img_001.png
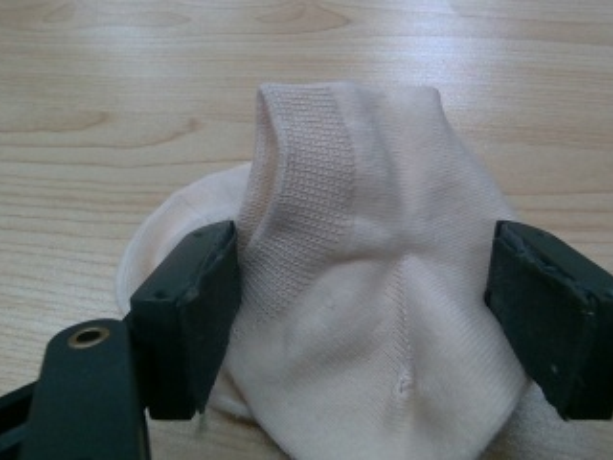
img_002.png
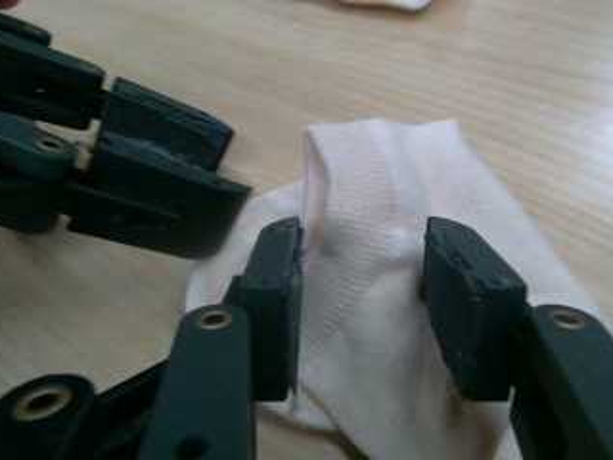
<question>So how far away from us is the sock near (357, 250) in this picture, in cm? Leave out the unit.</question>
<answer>9.1</answer>
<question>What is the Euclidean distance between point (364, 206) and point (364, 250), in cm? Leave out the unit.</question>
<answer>1.0</answer>
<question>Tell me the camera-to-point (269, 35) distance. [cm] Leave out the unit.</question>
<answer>20.5</answer>
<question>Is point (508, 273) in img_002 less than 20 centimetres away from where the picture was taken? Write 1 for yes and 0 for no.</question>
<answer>1</answer>
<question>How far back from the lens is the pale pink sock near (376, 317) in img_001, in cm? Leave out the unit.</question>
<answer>8.7</answer>
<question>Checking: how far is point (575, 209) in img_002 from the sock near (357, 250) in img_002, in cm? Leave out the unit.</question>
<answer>8.4</answer>
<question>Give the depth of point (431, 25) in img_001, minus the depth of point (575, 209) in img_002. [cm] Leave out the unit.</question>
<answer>3.6</answer>
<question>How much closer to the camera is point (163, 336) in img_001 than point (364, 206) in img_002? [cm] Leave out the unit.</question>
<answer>2.7</answer>
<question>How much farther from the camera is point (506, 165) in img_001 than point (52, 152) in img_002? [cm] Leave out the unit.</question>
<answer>4.5</answer>
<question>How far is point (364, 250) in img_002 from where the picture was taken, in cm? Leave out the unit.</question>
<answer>9.1</answer>
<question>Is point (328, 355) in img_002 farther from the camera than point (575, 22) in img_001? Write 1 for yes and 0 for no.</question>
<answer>0</answer>
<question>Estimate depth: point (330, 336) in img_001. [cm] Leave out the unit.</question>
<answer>8.5</answer>
